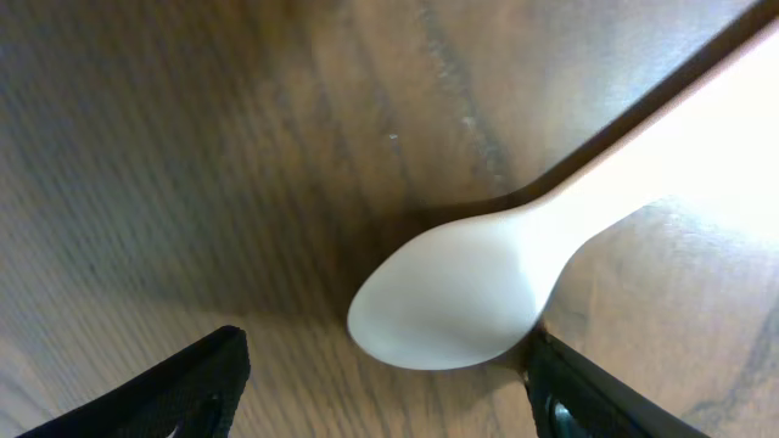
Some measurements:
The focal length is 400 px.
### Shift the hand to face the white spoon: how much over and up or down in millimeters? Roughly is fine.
15 mm right and 14 mm up

